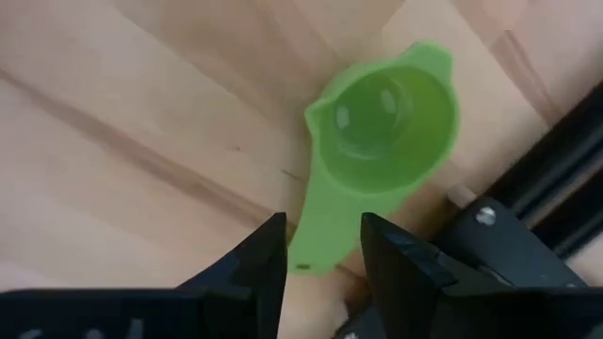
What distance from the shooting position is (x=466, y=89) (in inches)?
6.08

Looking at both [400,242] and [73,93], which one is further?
[73,93]

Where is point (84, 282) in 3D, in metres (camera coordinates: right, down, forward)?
(-0.116, 0.060, 0.164)

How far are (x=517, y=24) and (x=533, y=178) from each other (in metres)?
0.084

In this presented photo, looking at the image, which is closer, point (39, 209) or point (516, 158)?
point (39, 209)

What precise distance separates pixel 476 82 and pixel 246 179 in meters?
0.127

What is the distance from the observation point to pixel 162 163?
0.144m

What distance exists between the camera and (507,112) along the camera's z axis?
0.538ft

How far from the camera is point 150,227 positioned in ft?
0.514

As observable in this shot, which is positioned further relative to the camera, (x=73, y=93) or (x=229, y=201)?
(x=229, y=201)

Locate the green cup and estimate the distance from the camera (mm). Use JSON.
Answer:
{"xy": [386, 122], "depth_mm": 147}

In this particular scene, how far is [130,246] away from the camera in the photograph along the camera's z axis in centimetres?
15.9

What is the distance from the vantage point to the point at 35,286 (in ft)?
0.524

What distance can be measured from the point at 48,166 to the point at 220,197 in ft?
0.253

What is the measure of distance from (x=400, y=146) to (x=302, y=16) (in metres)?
0.074

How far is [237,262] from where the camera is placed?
0.068 metres

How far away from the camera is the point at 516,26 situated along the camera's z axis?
145 millimetres

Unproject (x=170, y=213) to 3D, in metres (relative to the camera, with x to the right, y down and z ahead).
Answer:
(-0.065, 0.021, 0.155)
